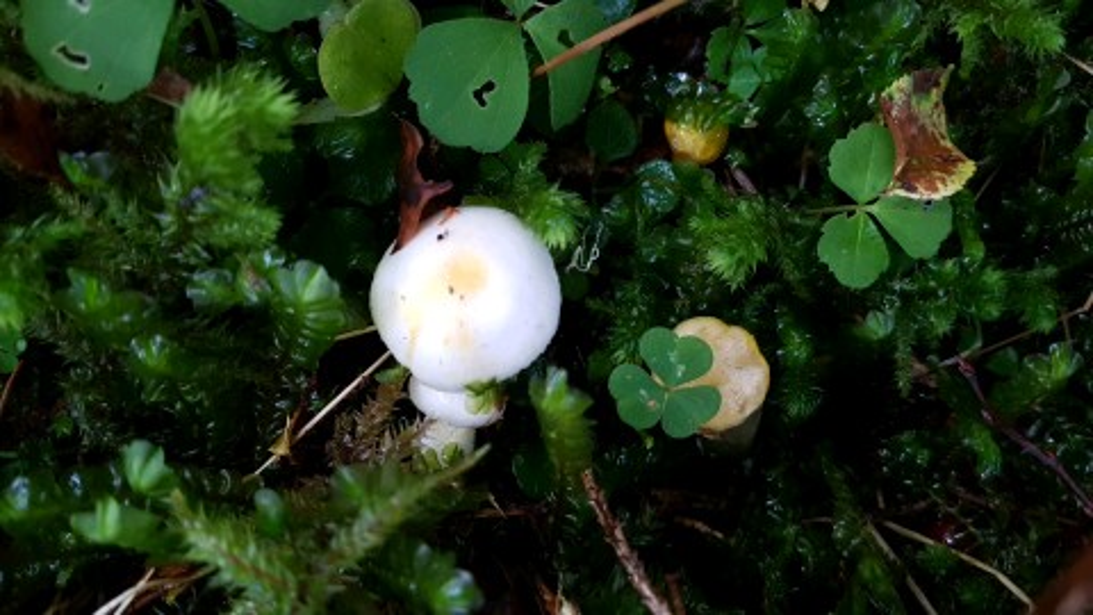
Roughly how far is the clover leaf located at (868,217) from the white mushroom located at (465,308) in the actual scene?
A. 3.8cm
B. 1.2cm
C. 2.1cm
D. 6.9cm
D
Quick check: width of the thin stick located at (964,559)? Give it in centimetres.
0.1cm.
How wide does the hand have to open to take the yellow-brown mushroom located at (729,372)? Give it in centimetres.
1.6cm.
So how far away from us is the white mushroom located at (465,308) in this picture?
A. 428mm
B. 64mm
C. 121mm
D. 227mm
D
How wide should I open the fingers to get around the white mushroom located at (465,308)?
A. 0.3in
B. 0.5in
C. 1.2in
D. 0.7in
C
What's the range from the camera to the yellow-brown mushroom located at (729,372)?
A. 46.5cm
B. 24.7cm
B
